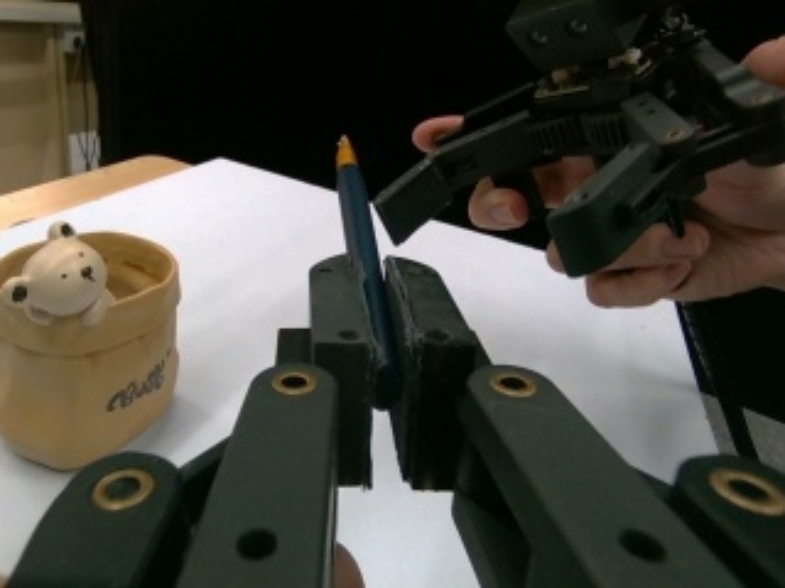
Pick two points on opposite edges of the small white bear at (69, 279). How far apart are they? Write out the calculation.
Actual size ≈ 3.3 cm
Endpoints: (34, 321), (95, 250)
Apparent size = √((95 - 34)² + (321 - 250)²) = 94 px
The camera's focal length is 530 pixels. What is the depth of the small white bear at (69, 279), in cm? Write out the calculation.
Depth = focal length · actual size / apparent size = 530 · 3.3 / 94 = 18.6 cm
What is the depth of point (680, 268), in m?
0.23
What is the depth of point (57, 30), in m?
1.67
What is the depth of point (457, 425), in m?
0.09
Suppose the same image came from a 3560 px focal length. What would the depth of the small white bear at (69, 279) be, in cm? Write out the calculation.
Depth = focal length · actual size / apparent size = 3560 · 3.3 / 94 = 125.0 cm
